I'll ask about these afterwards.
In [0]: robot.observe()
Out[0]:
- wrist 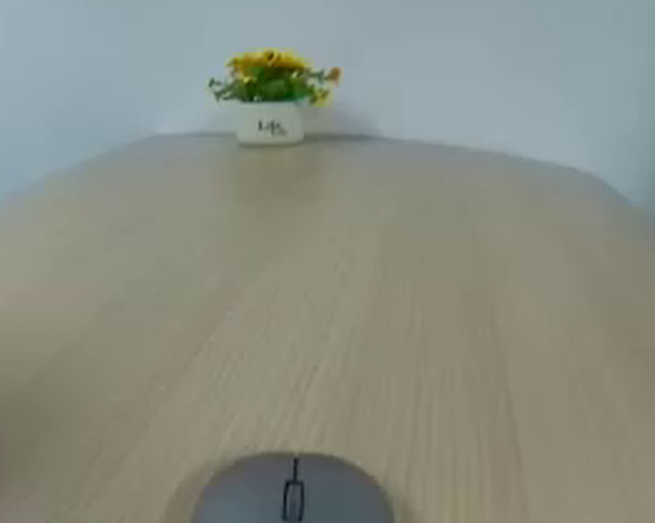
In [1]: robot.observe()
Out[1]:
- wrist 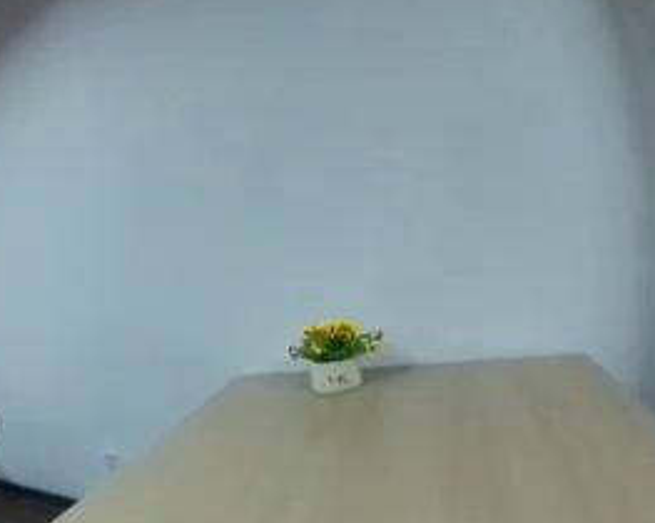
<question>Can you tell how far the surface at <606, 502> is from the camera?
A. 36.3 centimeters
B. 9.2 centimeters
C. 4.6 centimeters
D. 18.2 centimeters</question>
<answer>A.</answer>
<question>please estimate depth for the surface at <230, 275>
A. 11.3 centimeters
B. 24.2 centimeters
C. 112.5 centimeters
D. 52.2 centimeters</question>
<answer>C.</answer>
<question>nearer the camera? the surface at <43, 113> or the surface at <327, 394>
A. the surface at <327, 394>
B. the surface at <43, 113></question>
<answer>A.</answer>
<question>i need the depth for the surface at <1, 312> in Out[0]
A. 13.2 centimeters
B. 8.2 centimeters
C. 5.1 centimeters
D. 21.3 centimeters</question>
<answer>D.</answer>
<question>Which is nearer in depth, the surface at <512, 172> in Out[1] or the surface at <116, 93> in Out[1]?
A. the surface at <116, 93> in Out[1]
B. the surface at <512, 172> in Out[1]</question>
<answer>B.</answer>
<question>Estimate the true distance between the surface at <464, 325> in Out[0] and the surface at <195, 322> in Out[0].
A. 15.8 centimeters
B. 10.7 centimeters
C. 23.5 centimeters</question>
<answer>A.</answer>
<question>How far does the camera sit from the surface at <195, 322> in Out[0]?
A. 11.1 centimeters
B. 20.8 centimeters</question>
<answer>B.</answer>
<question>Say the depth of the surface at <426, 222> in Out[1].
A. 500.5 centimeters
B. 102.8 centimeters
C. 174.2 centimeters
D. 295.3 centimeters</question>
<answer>B.</answer>
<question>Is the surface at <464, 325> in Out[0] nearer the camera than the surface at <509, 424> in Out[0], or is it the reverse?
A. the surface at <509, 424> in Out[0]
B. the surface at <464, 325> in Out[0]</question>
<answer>A.</answer>
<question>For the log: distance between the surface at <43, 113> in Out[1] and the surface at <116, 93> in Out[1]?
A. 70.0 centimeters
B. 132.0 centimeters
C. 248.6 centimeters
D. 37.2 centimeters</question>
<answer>D.</answer>
